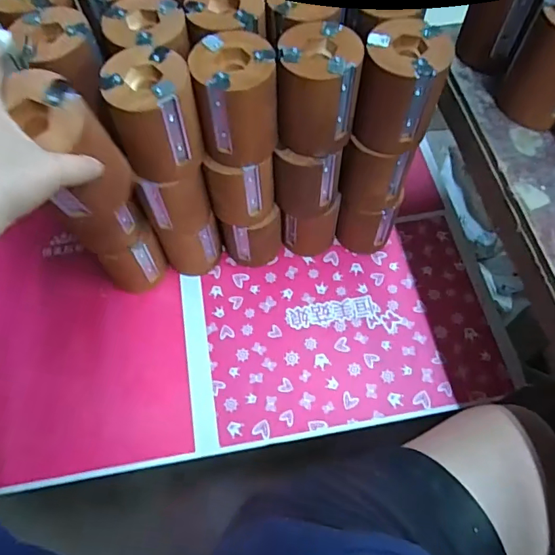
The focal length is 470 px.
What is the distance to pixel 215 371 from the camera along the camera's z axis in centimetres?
60.1

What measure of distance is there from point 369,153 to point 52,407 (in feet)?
1.576

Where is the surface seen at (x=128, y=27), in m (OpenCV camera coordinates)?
(-0.145, -0.243, 0.460)

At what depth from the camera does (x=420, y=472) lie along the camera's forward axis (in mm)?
433

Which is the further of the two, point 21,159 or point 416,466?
point 416,466

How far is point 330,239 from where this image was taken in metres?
0.663

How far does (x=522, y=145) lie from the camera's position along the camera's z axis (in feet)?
1.522

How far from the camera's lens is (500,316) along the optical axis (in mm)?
622

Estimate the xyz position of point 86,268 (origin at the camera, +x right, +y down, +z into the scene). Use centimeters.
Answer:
(-27.4, -1.3, 67.9)

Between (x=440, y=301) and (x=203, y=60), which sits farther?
(x=440, y=301)

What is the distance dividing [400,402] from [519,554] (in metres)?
0.195

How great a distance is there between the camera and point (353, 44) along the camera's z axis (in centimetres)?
43.8

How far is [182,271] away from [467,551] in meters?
0.460

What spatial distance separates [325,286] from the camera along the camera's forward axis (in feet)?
2.148

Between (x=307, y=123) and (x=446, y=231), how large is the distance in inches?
12.57

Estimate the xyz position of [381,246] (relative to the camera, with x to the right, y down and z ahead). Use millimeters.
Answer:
(146, -44, 664)

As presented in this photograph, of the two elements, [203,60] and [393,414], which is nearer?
[203,60]

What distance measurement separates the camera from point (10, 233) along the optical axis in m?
0.682

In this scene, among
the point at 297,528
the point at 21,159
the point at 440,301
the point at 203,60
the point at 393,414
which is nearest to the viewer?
the point at 21,159

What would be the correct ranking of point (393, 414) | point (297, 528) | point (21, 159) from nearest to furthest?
point (21, 159) → point (297, 528) → point (393, 414)

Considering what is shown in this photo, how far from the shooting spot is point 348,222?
636 mm

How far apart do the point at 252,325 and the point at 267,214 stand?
0.148 m

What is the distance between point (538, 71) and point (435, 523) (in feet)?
1.351
